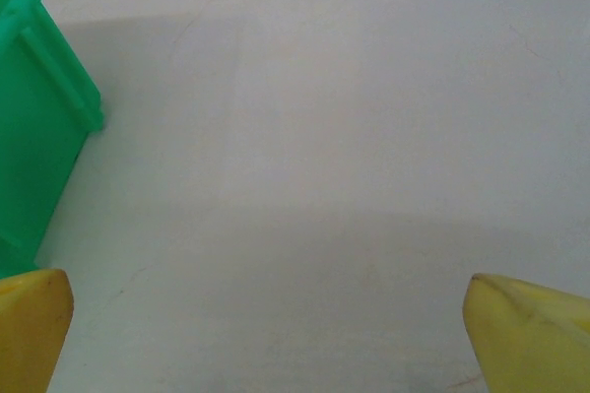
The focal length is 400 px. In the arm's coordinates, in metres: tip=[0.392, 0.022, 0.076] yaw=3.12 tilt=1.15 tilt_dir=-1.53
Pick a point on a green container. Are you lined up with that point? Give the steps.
Green container: pixel (19, 101)
Where the gripper would land, going straight down: (292, 351)
Gap right in the picture ≈ -0.107 m
Gap up in the picture ≈ 0.086 m
Picture right, in the arm's axes = (cos(yaw), sin(yaw)) = (cos(3.12), sin(3.12)) = (-1.000, 0.022)
Picture up, in the arm's axes = (-sin(yaw), cos(yaw)) = (-0.022, -1.000)
Move = gap right · picture right + gap up · picture up = -0.107 · (-1.000, 0.022) + 0.086 · (-0.022, -1.000) = (0.105, -0.088) m
Target = tip + move = (0.392, 0.022) + (0.105, -0.088) = (0.497, -0.066) m
Length of the move = √(0.105² + (-0.088)²) = 0.137 m
Lined up (within 0.02 m)? 0.137 ≥ 0.02, so no
